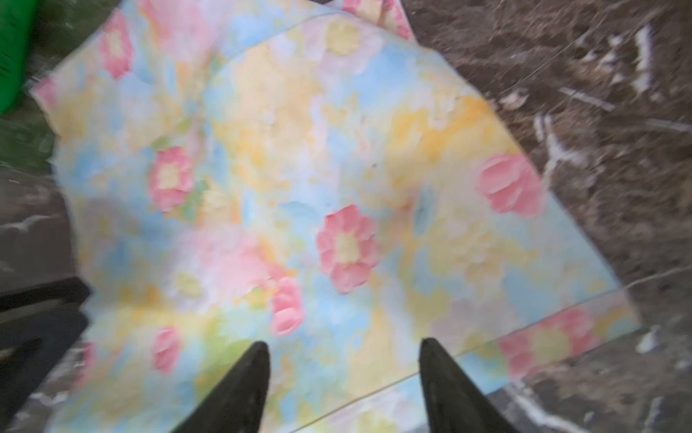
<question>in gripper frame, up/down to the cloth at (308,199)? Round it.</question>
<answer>Around 2 cm up, I think.</answer>
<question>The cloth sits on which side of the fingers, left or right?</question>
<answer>I'd say left.</answer>
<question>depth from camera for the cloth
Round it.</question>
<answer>I'd say 17 cm.</answer>
